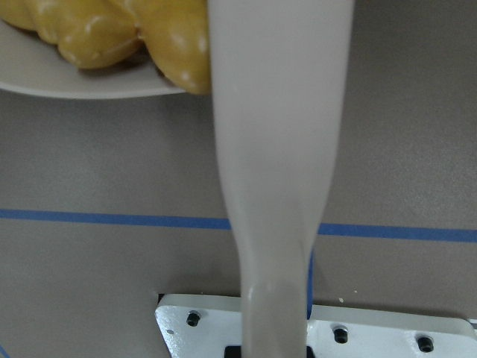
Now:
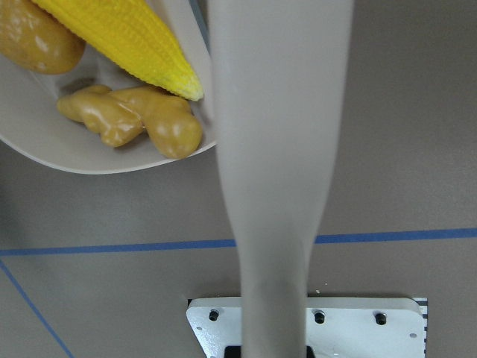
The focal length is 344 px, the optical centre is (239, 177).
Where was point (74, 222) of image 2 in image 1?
[3, 173]
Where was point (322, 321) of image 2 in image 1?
[344, 341]
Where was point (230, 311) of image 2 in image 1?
[216, 315]
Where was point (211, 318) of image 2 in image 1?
[189, 323]
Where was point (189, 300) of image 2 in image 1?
[161, 295]
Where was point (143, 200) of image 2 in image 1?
[108, 148]
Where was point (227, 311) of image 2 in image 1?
[212, 315]
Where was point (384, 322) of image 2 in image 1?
[430, 349]
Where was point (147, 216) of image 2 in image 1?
[112, 174]
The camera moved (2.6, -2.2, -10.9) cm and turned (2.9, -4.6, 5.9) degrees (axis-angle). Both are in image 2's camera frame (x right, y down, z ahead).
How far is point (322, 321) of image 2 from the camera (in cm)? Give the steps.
Same point in image 1: (344, 341)
Lens distortion: small
With the camera's turn undone = (344, 341) rotated by (-2.9, 4.6, -5.9) degrees = (397, 354)
Shift in x = 397 − 322 = 75 px
Pixels from centre = 397 − 239 = 158 px
Depth = (focal length × move right − pixels from centre × move ahead) ÷ shift = (344 × 2.6 − 158 × (-10.9)) ÷ 75 = (894.4 − (-1722.2)) ÷ 75 = 2616.6 ÷ 75 = 34.9 cm
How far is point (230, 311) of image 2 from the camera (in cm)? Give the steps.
Same point in image 1: (216, 315)
Lens distortion: small
With the camera's turn undone = (216, 315) rotated by (-2.9, 4.6, -5.9) degrees = (259, 336)
Shift in x = 259 − 230 = 29 px
Pixels from centre = 259 − 239 = 20 px
Depth = (focal length × move right − pixels from centre × move ahead) ÷ shift = (344 × 2.6 − 20 × (-10.9)) ÷ 29 = (894.4 − (-218)) ÷ 29 = 1112.4 ÷ 29 = 38.4 cm
